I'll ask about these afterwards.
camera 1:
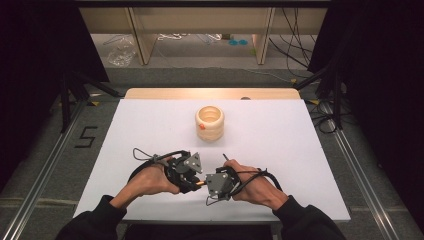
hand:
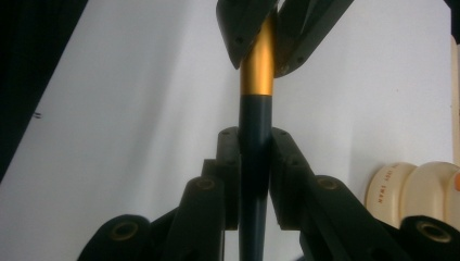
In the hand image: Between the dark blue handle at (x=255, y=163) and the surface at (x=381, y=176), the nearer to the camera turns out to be the dark blue handle at (x=255, y=163).
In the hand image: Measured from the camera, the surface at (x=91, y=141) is 5.3 inches away.
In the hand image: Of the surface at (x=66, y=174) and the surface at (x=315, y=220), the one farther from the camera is the surface at (x=66, y=174).
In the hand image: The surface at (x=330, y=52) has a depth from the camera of 9.9 inches.
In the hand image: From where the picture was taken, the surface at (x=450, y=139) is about 15.4 inches away.
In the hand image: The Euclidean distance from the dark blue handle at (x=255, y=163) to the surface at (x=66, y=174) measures 4.2 inches.
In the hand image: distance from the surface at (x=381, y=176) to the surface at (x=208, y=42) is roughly 8.1 inches
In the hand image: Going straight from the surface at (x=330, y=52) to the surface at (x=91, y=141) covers 9.3 inches.
